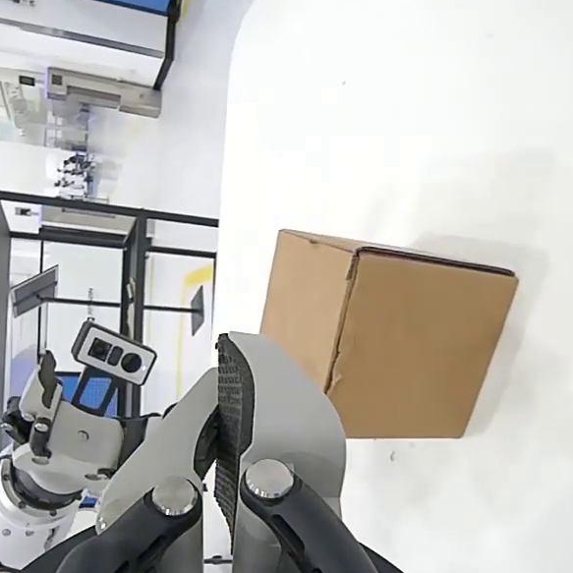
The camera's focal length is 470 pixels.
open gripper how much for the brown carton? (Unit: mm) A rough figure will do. I'd estimate 113 millimetres.
